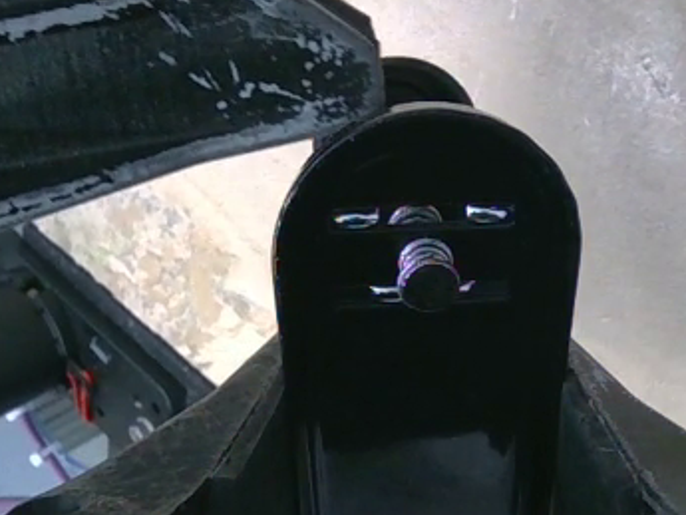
Operator: How far away from the viewer does the spot at pixel <219, 470> sit? No need to be exact.
Robot: 9 cm.
Operator: What's the z-distance of the spot at pixel <615, 56> from the camera? No need to be exact.
Robot: 21 cm.
Operator: From the camera's point of view, is the spot at pixel <205, 271> or the spot at pixel <281, 138> farther away?
Robot: The spot at pixel <205, 271>.
Operator: The spot at pixel <527, 281> or the spot at pixel <643, 78>: which one is nearer the camera?
Robot: The spot at pixel <527, 281>.
Operator: distance from camera to the spot at pixel <321, 271>? No need to be exact.
Robot: 11 cm.
Operator: Estimate, in the real 3D scene, the distance from the spot at pixel <205, 271> to the spot at pixel <321, 271>. No need to be exact.
Robot: 27 cm.
Operator: Please give distance of the spot at pixel <643, 78> from the spot at pixel <615, 56>. No need to be exact.
Robot: 1 cm.
Operator: Determine the distance from the spot at pixel <219, 470> to the spot at pixel <281, 138>. No need to be exact.
Robot: 6 cm.
